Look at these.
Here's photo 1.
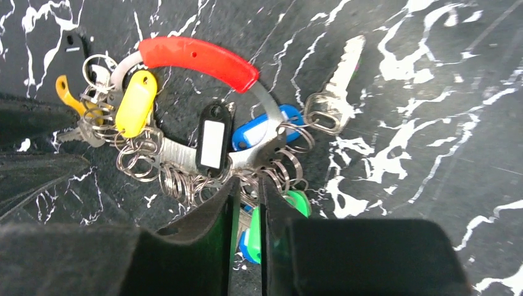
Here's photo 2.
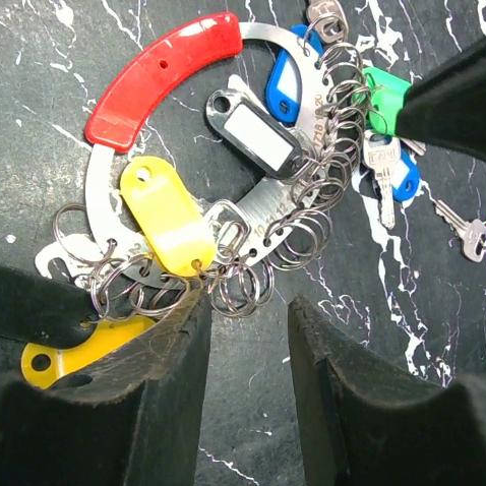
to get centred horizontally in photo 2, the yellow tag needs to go right.
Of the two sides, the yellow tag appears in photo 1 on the left.
